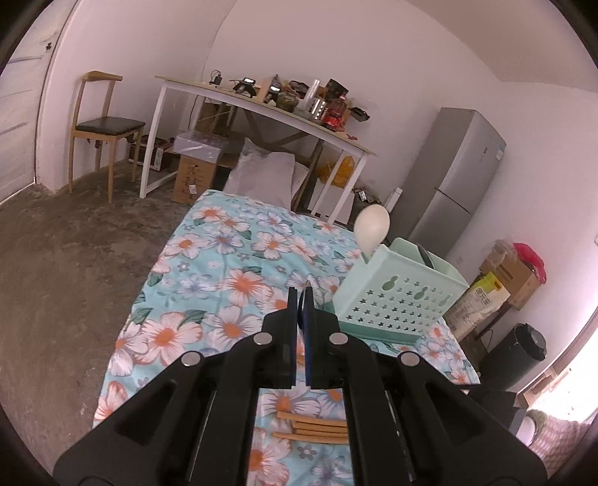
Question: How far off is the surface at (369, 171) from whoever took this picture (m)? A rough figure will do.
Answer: That's 2.3 m.

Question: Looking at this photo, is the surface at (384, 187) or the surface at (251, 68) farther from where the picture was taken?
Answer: The surface at (384, 187), it's more distant.

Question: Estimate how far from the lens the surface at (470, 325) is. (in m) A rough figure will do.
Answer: I'd say 1.1 m.

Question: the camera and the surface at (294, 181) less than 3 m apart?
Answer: yep

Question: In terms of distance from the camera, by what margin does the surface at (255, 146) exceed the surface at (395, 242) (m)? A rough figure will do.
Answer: Roughly 1.3 m farther from the camera.

